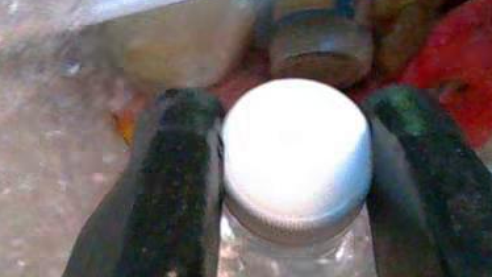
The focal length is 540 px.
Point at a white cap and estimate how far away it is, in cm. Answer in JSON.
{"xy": [297, 164], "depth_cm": 8.4}
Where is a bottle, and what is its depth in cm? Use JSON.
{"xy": [295, 267], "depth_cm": 10.8}
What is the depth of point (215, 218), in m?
0.07
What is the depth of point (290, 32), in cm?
40.0
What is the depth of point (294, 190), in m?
0.08
